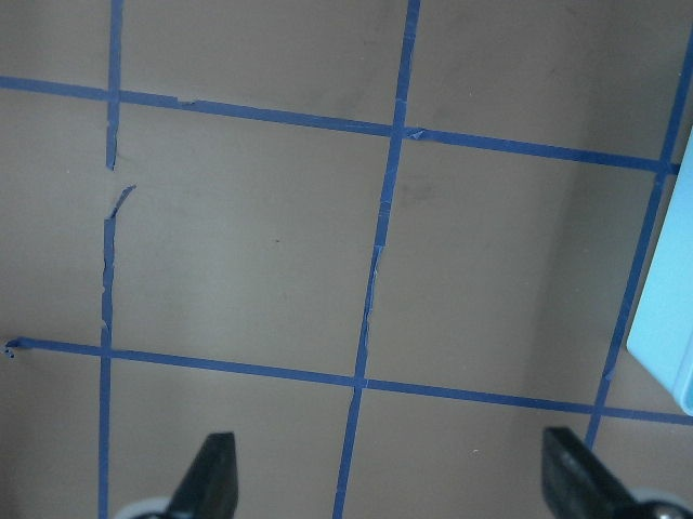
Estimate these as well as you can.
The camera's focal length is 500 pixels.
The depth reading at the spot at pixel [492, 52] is 41.9 centimeters.
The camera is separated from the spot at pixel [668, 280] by 43.2 centimeters.
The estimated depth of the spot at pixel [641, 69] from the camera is 42.1 centimeters.
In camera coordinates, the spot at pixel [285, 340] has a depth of 47.9 centimeters.
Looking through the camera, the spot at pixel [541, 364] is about 48.3 centimeters away.
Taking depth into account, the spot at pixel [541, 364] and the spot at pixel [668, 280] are 13.4 centimeters apart.
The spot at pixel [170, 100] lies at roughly 42.8 centimeters from the camera.
